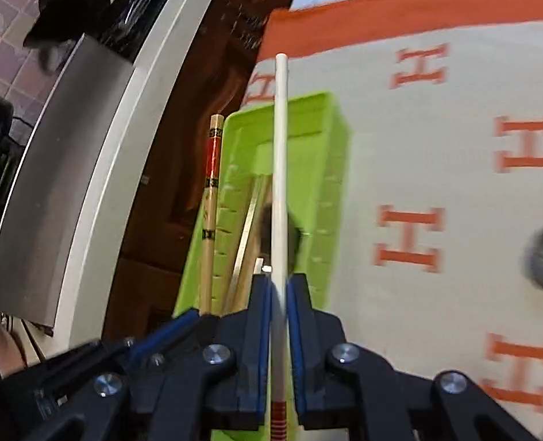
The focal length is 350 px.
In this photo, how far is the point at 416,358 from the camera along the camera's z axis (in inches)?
7.90

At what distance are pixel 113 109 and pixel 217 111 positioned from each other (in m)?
0.156

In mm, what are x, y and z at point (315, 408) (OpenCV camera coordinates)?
(9, 41, 69)

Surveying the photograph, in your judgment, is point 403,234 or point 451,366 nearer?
point 451,366

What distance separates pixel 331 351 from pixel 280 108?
11.1cm

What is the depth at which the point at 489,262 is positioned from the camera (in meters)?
0.190

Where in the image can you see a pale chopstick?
(280,165)

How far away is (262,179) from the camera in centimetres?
32.9

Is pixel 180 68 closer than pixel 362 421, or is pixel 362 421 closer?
pixel 362 421

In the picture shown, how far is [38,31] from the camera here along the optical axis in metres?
0.486

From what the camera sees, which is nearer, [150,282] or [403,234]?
[403,234]

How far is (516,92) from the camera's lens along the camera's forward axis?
0.661 feet

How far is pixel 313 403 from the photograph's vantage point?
70mm

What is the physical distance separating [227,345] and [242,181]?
25.6 centimetres

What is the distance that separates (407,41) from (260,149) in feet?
0.592

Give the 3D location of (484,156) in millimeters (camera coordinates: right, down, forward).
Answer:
(149, -42, 209)

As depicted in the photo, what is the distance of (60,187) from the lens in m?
0.350

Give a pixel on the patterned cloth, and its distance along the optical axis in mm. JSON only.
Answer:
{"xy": [478, 96], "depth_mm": 222}

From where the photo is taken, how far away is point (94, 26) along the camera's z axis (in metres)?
0.553
